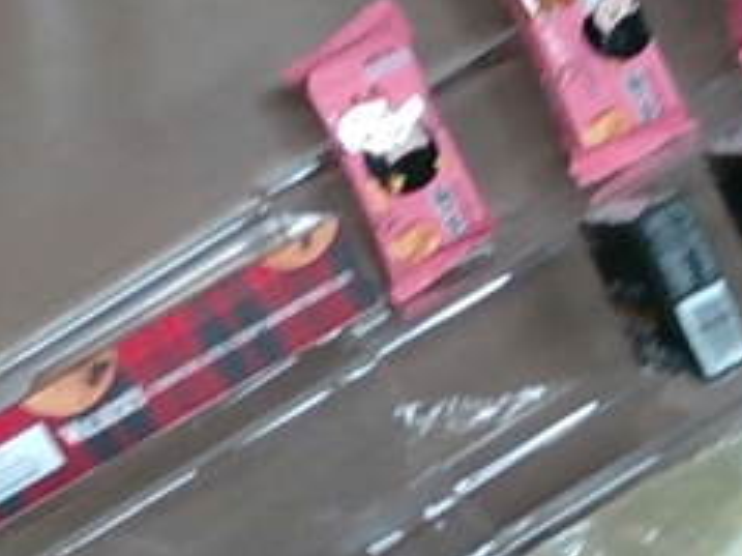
Measured along its longest side, the small black box at column 678, row 312 is about 3.0 in.
A grasp on the small black box at column 678, row 312 requires a jaw opening of about 1.8 in.
